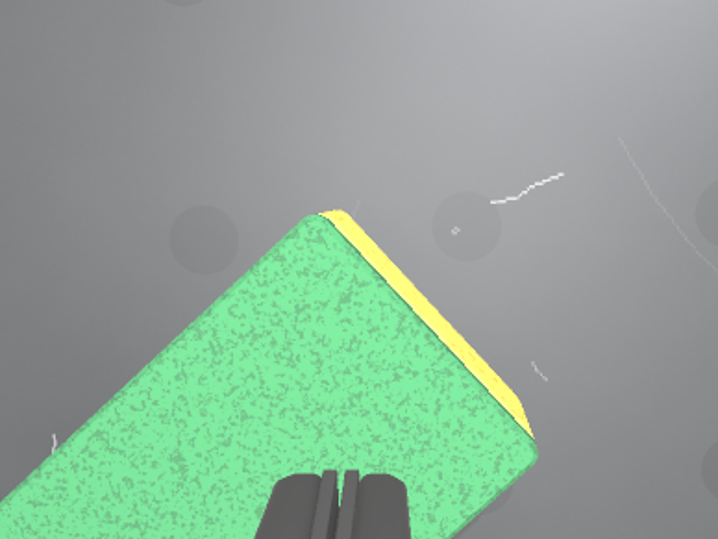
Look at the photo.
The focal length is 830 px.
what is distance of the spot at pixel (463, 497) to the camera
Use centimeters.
14.7
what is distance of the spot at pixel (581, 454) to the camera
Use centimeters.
18.0
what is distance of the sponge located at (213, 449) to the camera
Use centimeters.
15.1
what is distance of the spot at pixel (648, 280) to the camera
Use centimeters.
17.5
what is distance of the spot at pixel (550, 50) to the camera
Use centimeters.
17.3
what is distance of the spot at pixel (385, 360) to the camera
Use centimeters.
14.6
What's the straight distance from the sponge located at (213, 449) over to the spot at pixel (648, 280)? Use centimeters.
9.6
